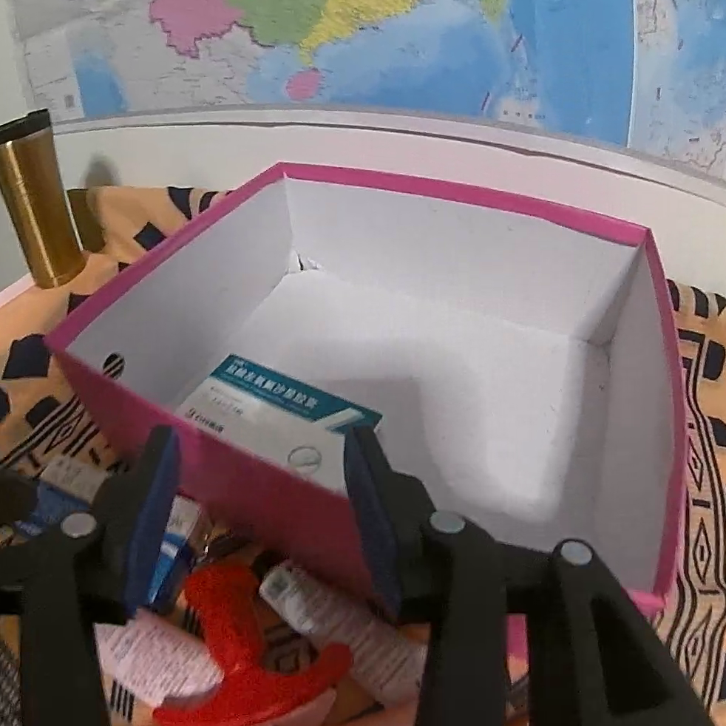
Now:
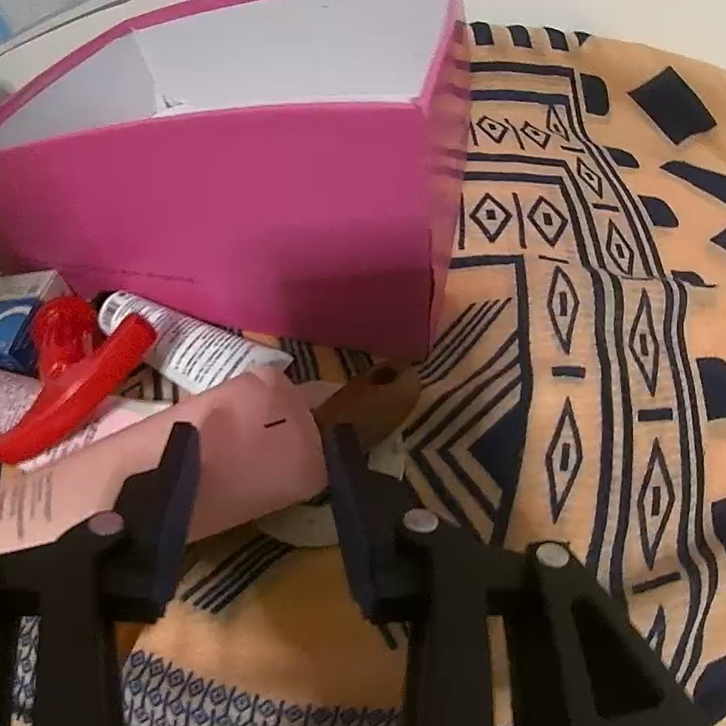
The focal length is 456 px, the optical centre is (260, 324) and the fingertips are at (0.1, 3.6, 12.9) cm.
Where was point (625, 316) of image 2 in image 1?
[691, 625]
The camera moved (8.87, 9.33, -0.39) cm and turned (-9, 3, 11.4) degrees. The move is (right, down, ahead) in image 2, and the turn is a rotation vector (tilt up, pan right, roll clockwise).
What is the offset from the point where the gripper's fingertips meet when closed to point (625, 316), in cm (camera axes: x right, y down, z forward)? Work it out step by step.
In image 1: (691, 625)
Lens distortion: too large to triangulate
Estimated depth: about 14.3 cm
Right of the camera: about 15.1 cm
Down from the camera: about -0.3 cm
Offset = (right, down, depth) - fingertips = (15.1, -0.3, 14.3) - (0.1, 3.6, 12.9) = (15.0, -3.9, 1.4) cm
Between the fingers? no
